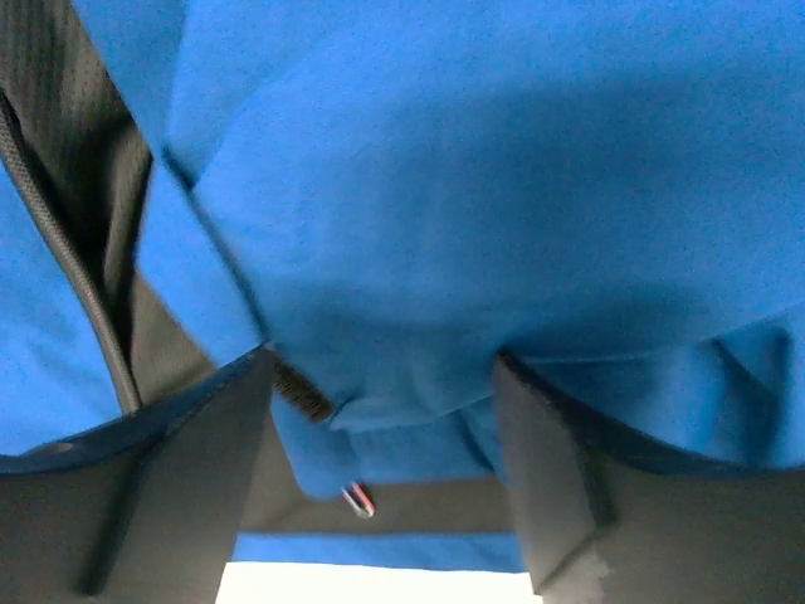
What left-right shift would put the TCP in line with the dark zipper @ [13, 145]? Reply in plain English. The off-center distance of the dark zipper @ [13, 145] from the gripper centerline is 113 mm to the left.
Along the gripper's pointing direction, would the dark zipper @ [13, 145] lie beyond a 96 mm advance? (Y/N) N
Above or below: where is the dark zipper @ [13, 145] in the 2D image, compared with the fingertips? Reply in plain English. The dark zipper @ [13, 145] appears above the fingertips in the 2D image.
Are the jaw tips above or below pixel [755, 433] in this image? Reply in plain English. In the image, the jaw tips are above pixel [755, 433].
